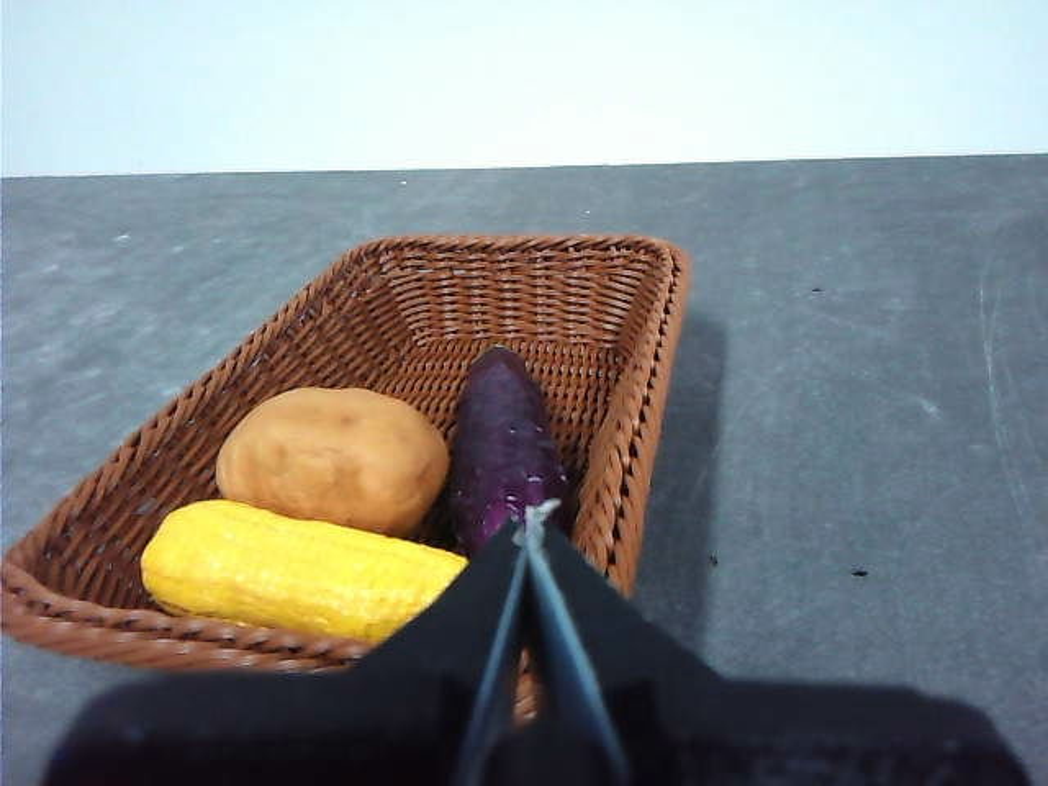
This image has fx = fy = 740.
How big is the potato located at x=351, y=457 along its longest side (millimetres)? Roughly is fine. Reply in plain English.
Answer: Estimated 83 mm.
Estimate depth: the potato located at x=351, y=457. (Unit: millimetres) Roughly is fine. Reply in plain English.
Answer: Roughly 253 mm from the viewpoint.
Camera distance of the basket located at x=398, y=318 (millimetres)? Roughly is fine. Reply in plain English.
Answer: Around 427 mm.
